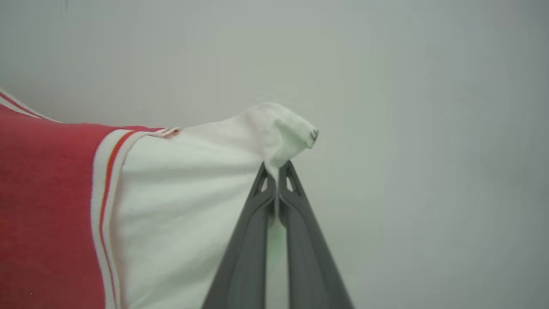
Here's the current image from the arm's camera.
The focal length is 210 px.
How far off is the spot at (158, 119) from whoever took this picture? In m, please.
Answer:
0.298 m.
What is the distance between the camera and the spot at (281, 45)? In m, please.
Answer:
0.286 m.
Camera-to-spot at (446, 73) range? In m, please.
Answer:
0.301 m.
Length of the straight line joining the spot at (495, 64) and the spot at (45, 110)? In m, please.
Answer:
0.668 m.
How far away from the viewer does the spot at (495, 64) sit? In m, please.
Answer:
0.296 m.
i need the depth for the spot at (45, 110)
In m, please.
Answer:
0.287 m.
